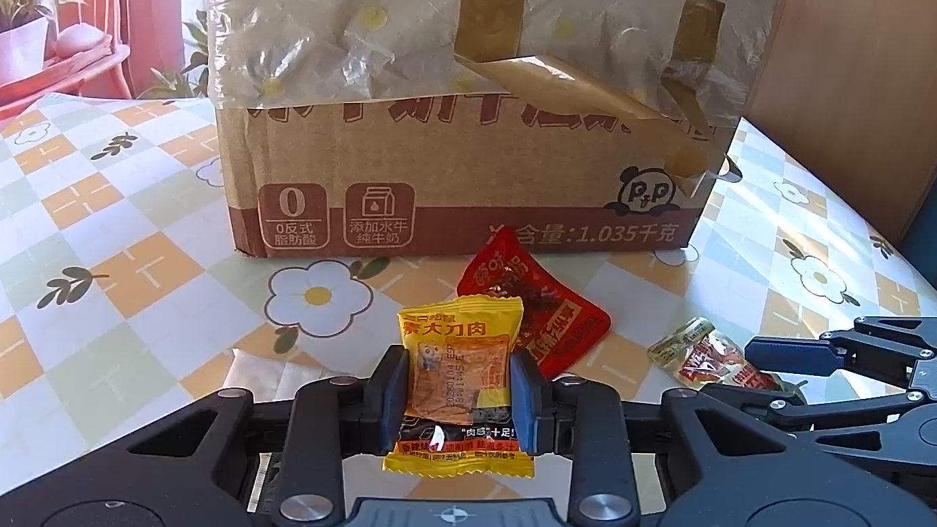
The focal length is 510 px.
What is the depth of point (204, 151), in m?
0.358
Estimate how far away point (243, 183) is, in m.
0.235
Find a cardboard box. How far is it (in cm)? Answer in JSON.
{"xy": [410, 176], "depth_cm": 25.1}
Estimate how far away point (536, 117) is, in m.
0.242
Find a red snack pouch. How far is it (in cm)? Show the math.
Pixel: (561, 323)
Edges: (479, 252), (584, 353)
Span in pixels = sqrt((584 - 479)^2 + (353 - 252)^2) = 146 px
Real span ≈ 7.5 cm
Depth = focal length * real span / span in pixels = 510 * 7.5 / 146 = 26.2 cm
